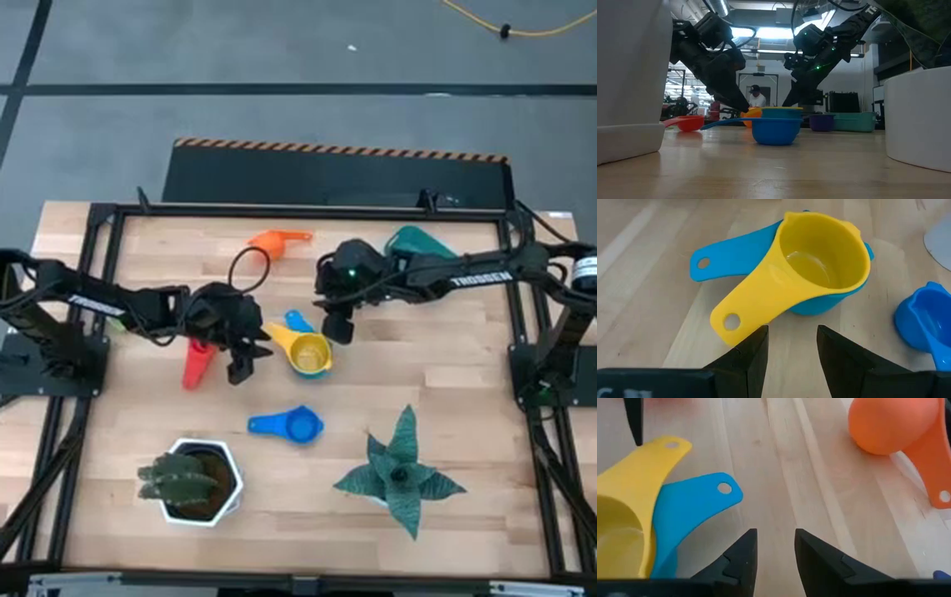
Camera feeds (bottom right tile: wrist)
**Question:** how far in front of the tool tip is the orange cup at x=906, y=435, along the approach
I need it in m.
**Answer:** Roughly 0.086 meters.

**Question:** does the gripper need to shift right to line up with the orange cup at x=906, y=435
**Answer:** yep

